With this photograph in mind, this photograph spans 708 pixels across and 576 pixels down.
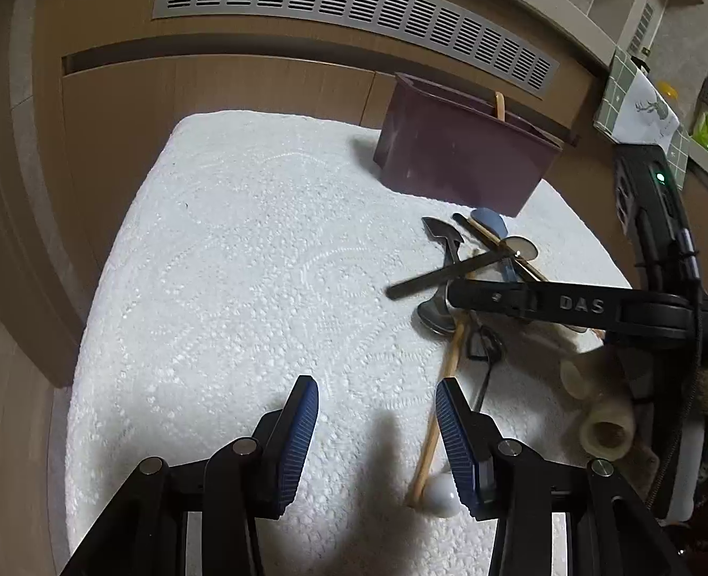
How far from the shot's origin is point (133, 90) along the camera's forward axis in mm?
289

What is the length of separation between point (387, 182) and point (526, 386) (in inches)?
8.81

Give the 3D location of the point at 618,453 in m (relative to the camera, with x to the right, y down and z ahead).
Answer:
(0.150, 0.095, 0.122)

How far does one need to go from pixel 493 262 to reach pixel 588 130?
19.80 inches

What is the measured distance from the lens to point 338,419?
146 millimetres

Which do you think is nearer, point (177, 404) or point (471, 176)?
point (177, 404)

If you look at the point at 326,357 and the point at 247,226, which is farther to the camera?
the point at 247,226

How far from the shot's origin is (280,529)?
0.343ft

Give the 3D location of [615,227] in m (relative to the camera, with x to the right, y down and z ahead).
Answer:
(0.760, -0.188, 0.717)

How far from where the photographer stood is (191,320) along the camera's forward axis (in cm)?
16.1

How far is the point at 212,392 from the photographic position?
139 millimetres

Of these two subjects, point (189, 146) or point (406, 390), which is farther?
point (189, 146)

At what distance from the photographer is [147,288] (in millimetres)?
166

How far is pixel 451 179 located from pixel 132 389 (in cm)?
31.3

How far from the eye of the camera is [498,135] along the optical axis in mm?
266

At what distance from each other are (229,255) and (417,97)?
0.650 ft

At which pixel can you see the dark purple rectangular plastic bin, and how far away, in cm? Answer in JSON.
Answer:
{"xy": [459, 158], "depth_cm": 28.5}

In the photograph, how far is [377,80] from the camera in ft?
1.228
